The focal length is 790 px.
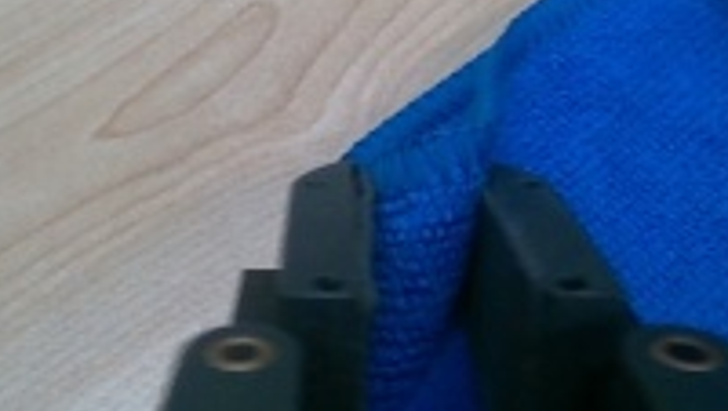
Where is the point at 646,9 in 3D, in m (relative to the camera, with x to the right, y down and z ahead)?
(0.044, -0.031, 0.123)

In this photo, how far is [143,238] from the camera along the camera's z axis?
0.113 meters

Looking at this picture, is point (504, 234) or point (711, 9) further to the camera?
point (711, 9)

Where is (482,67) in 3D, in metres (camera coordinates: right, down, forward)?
(0.017, -0.020, 0.112)

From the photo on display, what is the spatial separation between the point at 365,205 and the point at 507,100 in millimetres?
32

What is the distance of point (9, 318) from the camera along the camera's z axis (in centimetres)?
10.6

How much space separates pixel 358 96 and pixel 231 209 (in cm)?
2.8

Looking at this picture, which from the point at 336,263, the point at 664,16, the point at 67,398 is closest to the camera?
the point at 336,263

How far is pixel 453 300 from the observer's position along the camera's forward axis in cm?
9.3

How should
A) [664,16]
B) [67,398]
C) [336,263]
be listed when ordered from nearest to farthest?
[336,263] < [67,398] < [664,16]

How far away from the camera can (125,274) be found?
110 mm

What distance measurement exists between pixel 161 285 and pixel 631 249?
6.3 centimetres

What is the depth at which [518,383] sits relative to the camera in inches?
3.02

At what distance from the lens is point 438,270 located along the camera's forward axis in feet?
0.301

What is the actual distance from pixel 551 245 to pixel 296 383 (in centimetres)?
3.1

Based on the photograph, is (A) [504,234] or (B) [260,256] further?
(B) [260,256]

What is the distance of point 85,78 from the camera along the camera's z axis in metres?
0.122

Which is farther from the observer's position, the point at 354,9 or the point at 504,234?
the point at 354,9

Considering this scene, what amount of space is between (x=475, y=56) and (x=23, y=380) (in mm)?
81

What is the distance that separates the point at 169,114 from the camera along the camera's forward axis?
12.1 cm

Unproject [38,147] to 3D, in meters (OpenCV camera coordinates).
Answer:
(-0.049, -0.009, 0.117)

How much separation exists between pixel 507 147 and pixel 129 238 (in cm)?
5.5

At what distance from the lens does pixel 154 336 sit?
0.107 metres
